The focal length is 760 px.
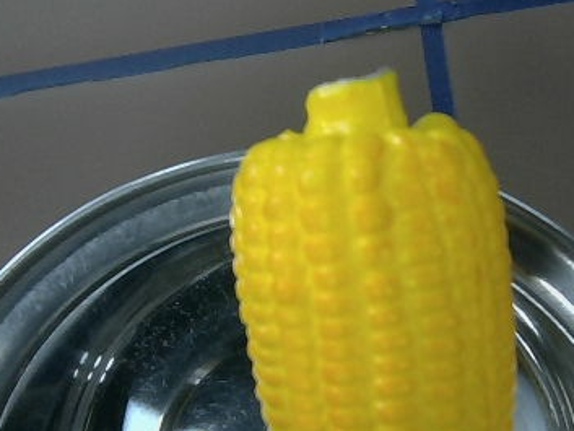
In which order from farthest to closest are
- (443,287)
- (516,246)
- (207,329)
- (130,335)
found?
(207,329) → (130,335) → (516,246) → (443,287)

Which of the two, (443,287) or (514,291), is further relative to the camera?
(514,291)

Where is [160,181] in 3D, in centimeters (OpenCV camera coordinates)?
(-3.6, -0.9, 21.7)

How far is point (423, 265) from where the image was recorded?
4.73 inches

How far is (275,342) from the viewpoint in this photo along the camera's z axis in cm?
12.8

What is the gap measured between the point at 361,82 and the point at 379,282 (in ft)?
0.115

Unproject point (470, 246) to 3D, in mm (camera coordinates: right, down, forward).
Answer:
(30, 5, 123)

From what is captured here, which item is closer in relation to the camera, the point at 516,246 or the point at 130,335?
the point at 516,246

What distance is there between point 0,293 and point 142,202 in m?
0.047

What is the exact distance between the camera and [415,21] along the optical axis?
34.4 centimetres

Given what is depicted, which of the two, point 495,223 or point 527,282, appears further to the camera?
point 527,282

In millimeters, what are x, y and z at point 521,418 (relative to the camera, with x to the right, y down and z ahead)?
(82, 71, 255)

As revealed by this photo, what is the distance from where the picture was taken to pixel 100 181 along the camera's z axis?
1.153ft

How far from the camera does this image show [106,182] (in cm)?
35.1

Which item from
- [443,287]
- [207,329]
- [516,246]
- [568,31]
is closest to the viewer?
[443,287]

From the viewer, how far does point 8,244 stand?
1.159 ft

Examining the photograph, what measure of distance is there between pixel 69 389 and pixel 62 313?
0.134 ft

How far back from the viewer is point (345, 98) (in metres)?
0.129

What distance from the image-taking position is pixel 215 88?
0.349 metres

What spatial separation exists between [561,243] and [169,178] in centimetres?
11.2

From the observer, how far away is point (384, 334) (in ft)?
0.395

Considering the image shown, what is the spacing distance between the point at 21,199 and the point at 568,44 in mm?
257
